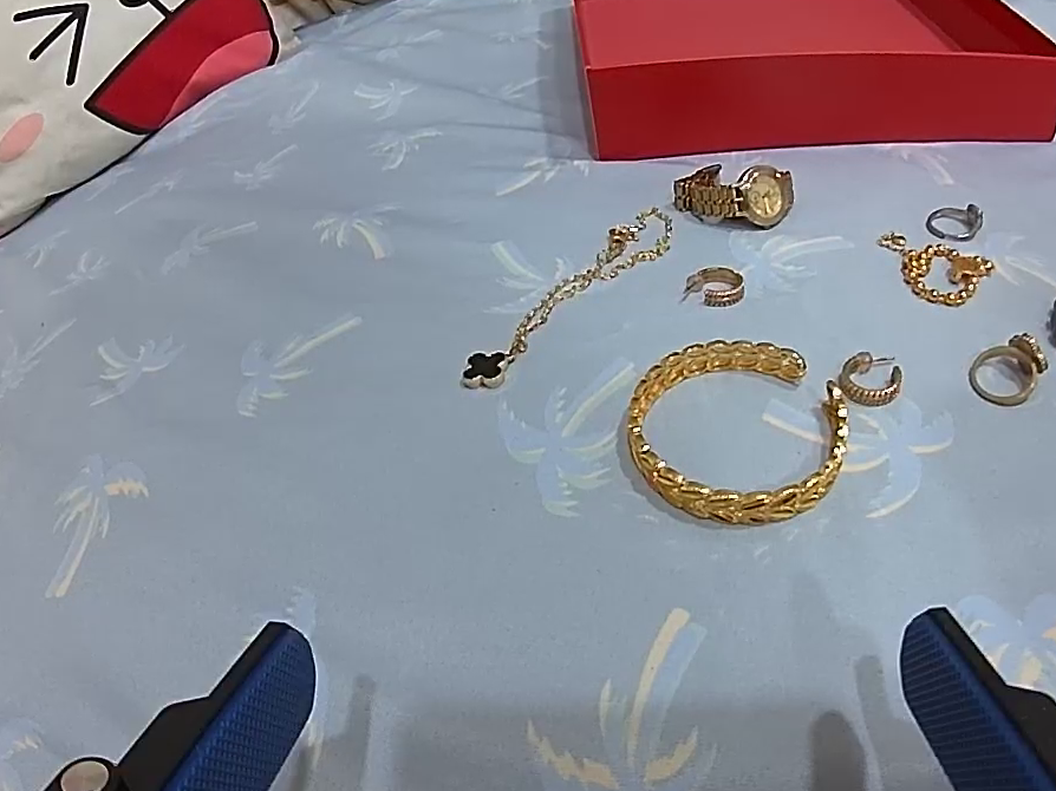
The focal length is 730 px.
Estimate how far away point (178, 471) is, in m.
0.195
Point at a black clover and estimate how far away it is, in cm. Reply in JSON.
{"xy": [486, 370], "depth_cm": 21.0}
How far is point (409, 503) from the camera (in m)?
0.179
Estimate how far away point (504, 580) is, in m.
0.160
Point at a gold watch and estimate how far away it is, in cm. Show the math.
Pixel: (755, 198)
Edge pixels: (675, 195), (793, 195)
Size in the image = 793 − 675 = 118 px
Actual size ≈ 4.5 cm
Distance from the camera = focal length × actual size ÷ size in the image = 730 × 4.5 ÷ 118 = 27.8 cm
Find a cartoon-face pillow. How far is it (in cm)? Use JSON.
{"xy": [72, 7], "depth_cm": 36.8}
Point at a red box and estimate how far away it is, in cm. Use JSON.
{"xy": [716, 39], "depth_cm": 39.5}
